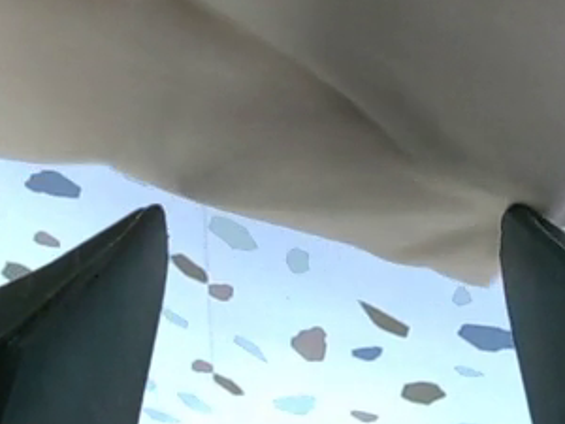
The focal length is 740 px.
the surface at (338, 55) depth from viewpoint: 0.132 metres
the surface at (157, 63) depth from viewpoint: 0.146 metres
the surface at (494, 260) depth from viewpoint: 0.166 metres
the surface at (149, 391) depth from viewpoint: 0.307 metres
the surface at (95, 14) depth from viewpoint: 0.144 metres
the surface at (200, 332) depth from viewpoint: 0.260 metres
